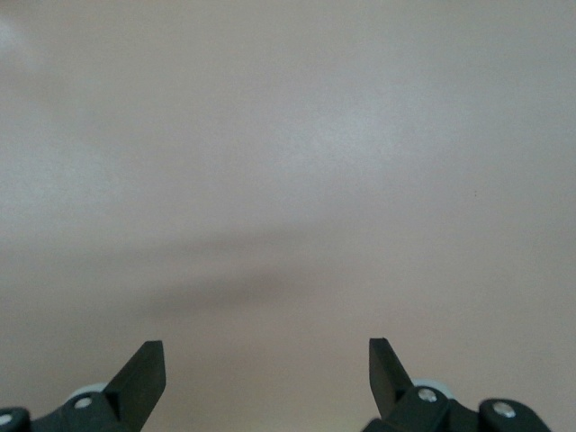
**Question:** What's the range from the camera to the spot at pixel x=229, y=256? A rough figure will do.
**Answer:** 64cm.

**Question:** Quick one: depth of the spot at pixel x=193, y=384? A rough figure will do.
**Answer:** 67cm.

**Question:** What distance separates the spot at pixel x=302, y=397 from the camera? A rough figure will do.
**Answer:** 67cm.

**Question:** What's the straight distance from the spot at pixel x=72, y=241 over to the spot at pixel x=193, y=384? A rough figure will do.
**Answer:** 36cm.

**Question:** Along the viewing direction, how far away is the spot at pixel x=157, y=292? A rough figure will do.
**Answer:** 65cm.

